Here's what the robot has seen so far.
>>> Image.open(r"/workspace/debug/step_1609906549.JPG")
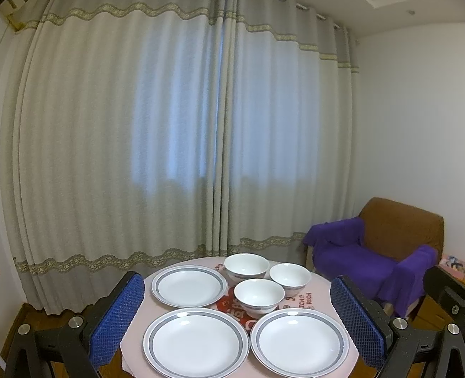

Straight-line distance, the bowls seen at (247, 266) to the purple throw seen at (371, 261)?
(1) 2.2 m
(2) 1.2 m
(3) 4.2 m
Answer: (2)
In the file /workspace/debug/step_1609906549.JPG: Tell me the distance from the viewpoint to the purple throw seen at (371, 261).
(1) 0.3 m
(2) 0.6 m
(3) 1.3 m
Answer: (3)
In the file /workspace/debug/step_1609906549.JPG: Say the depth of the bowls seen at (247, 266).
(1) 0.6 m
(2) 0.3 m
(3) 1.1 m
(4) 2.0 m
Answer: (1)
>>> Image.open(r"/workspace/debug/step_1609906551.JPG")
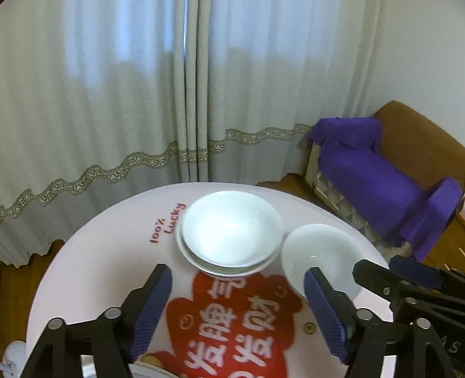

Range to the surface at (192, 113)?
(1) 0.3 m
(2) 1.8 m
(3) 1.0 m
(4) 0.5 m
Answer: (3)
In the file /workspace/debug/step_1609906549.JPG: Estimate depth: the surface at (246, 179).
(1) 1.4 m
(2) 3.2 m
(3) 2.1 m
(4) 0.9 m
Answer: (1)
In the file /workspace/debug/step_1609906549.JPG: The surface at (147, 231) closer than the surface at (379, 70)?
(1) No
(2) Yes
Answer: (2)
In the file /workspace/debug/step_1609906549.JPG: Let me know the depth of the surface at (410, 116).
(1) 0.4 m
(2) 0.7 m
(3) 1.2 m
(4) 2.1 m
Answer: (3)
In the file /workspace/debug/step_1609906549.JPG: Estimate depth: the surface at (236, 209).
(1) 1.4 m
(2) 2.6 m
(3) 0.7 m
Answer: (1)
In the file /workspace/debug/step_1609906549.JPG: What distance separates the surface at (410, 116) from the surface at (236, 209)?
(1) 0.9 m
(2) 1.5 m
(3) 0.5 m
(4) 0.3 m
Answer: (2)
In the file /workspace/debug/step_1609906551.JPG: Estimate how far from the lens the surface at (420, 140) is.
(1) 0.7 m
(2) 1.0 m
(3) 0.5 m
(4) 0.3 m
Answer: (2)
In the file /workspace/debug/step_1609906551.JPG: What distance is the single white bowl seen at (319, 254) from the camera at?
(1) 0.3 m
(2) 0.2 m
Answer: (1)
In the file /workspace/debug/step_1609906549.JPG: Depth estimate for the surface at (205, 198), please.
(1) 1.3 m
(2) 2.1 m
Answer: (1)
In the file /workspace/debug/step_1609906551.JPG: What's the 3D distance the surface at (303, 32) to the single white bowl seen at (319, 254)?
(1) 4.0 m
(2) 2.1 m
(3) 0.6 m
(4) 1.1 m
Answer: (4)
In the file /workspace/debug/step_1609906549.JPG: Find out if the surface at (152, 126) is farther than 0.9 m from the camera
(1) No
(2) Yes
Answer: (2)
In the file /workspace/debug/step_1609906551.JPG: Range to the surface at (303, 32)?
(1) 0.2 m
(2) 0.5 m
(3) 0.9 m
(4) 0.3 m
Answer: (3)
